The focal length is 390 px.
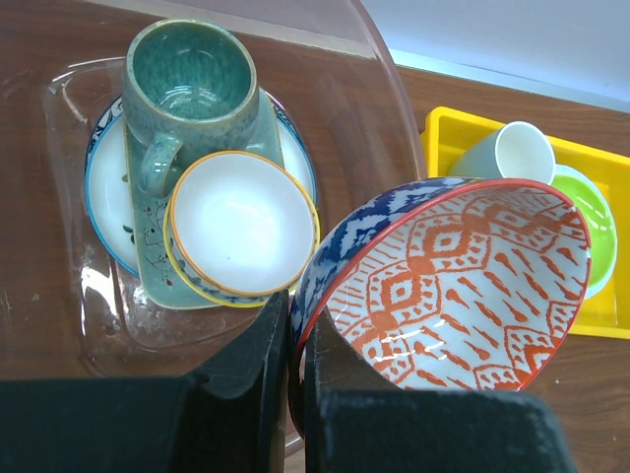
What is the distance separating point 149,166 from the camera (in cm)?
26.5

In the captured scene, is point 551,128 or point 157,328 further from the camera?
point 551,128

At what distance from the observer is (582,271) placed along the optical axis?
14.0 centimetres

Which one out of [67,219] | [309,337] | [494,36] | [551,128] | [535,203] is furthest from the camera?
[551,128]

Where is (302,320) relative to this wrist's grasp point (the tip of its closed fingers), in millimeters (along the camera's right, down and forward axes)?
(3, -1, -39)

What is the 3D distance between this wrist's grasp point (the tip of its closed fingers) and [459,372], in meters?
0.078

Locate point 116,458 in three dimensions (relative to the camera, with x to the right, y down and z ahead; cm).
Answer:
(-2.0, 2.2, 3.7)

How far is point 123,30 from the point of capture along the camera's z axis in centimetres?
40.7

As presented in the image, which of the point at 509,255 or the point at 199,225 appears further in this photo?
the point at 199,225

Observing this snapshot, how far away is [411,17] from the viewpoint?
18.34 inches

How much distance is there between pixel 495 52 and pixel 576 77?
16.4cm

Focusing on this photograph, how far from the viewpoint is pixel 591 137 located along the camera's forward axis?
0.599 metres

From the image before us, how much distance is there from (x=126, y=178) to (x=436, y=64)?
17.09 inches

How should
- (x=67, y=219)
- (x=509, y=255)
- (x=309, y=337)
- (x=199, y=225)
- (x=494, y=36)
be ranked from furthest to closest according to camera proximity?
(x=494, y=36) → (x=67, y=219) → (x=199, y=225) → (x=509, y=255) → (x=309, y=337)

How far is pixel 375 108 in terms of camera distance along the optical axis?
333 mm

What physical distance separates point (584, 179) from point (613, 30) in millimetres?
193

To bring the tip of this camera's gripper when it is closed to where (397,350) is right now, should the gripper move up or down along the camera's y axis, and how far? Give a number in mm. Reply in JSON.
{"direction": "down", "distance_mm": 25}

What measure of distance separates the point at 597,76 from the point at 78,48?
0.711m

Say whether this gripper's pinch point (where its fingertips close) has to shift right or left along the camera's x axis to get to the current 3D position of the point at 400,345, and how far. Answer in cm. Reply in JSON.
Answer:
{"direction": "right", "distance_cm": 4.4}

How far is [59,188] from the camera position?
0.366m

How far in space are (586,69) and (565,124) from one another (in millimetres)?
84

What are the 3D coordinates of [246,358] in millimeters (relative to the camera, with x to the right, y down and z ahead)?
(-17, 27, 86)

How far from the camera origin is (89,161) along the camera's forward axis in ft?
1.073

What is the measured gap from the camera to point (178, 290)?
31.9 centimetres

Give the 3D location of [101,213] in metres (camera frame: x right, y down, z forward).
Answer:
(-0.187, -0.022, 0.324)

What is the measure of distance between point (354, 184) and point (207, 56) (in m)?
0.177
